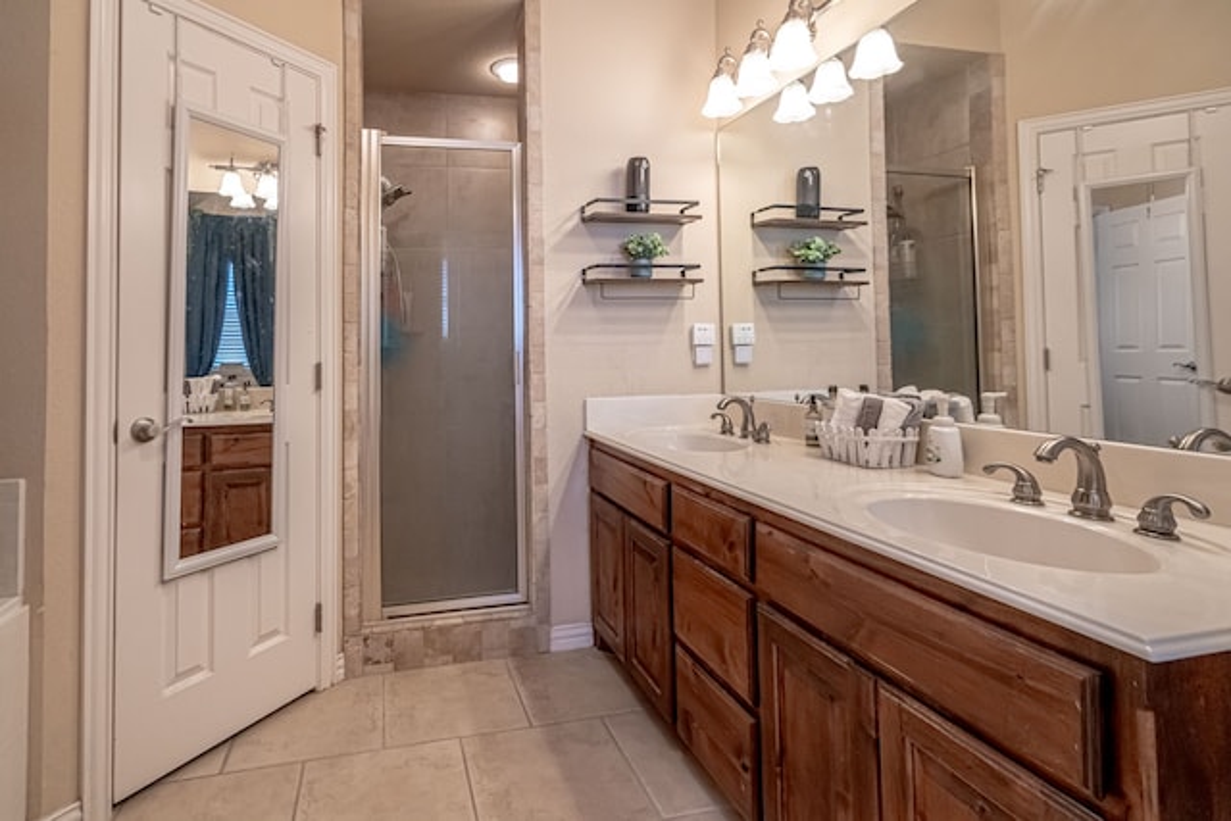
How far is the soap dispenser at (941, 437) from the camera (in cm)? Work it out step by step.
Opposite edges: (944, 396), (944, 477)
True size: about 18.7 cm
Apparent size = 477 - 396 = 81 px
Focal length: about 700 px
Depth = focal length * true size / apparent size = 700 * 18.7 / 81 = 161.6 cm
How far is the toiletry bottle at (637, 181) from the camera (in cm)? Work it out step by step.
Opposite edges: (638, 156), (637, 212)
True size: about 22.1 cm
Apparent size = sqrt((638 - 637)^2 + (212 - 156)^2) = 56 px
Depth = focal length * true size / apparent size = 700 * 22.1 / 56 = 276.3 cm
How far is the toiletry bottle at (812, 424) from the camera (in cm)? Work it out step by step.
Opposite edges: (815, 393), (811, 447)
True size: about 17.1 cm
Apparent size = sqrt((815 - 811)^2 + (447 - 393)^2) = 54 px
Depth = focal length * true size / apparent size = 700 * 17.1 / 54 = 221.7 cm
